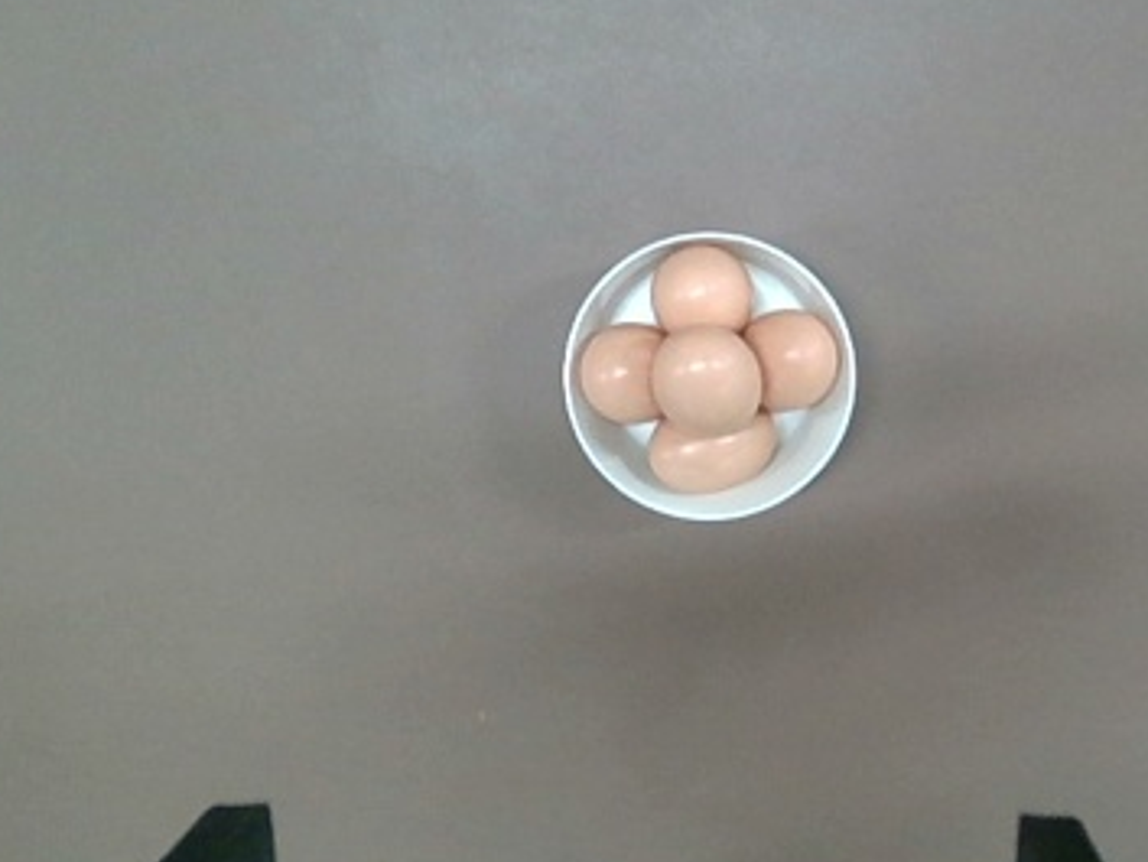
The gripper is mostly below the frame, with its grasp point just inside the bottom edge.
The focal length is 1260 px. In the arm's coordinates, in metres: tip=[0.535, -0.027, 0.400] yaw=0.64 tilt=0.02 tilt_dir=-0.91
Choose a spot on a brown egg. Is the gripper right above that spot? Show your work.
Brown egg: pixel (791, 343)
Going straight down, the gripper lands at: (704, 414)
Error right in the picture ≈ 0.036 m
Error up in the picture ≈ 0.027 m
Picture right, in the arm's axes = (cos(yaw), sin(yaw)) = (cos(0.64), sin(0.64)) = (0.802, 0.597)
Picture up, in the arm's axes = (-sin(yaw), cos(yaw)) = (-0.597, 0.802)
Move = error right × picture right + error up × picture up = 0.036 × (0.802, 0.597) + 0.027 × (-0.597, 0.802) = (0.013, 0.043) m
Goal = tip + move = (0.535, -0.027) + (0.013, 0.043) = (0.548, 0.016) m
Distance to move = √(0.013² + 0.043²) = 0.045 m
Lined up (within 0.02 m)? 0.045 ≥ 0.02, so no
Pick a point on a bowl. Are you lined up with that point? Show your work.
Bowl: pixel (808, 434)
Going straight down, the gripper lands at: (704, 414)
Error right in the picture ≈ 0.043 m
Error up in the picture ≈ -0.014 m
Picture right, in the arm's axes = (cos(yaw), sin(yaw)) = (cos(0.64), sin(0.64)) = (0.802, 0.597)
Picture up, in the arm's axes = (-sin(yaw), cos(yaw)) = (-0.597, 0.802)
Move = error right × picture right + error up × picture up = 0.043 × (0.802, 0.597) + (-0.014) × (-0.597, 0.802) = (0.043, 0.014) m
Goal = tip + move = (0.535, -0.027) + (0.043, 0.014) = (0.578, -0.013) m
Distance to move = √(0.043² + 0.014²) = 0.045 m
Lined up (within 0.02 m)? 0.045 ≥ 0.02, so no
